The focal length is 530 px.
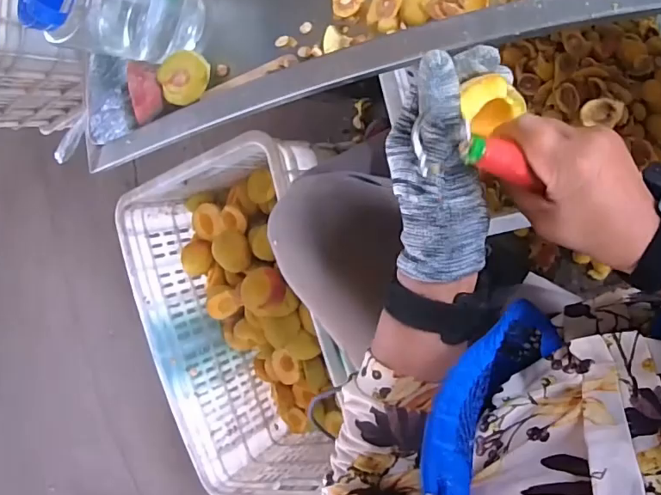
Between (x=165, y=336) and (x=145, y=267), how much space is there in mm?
115

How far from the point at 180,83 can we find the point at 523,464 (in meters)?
0.468

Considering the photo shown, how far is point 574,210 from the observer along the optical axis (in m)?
0.266

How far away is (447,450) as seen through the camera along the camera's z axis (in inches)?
8.95

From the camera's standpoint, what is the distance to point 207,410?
87.0 cm

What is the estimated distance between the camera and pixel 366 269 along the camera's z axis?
0.415m

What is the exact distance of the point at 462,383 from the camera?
268mm

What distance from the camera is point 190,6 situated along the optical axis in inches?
21.01

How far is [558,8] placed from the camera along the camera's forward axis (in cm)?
31.8

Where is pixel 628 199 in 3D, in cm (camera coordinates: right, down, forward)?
(16.2, -2.6, 25.5)

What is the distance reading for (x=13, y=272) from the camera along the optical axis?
159.0 centimetres

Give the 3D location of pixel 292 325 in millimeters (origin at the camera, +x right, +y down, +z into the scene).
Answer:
(-60, 118, 800)

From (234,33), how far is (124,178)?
78.0cm

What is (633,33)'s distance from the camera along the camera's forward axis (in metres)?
0.576

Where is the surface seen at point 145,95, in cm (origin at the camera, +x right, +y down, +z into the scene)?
(-20.1, -15.5, 51.9)
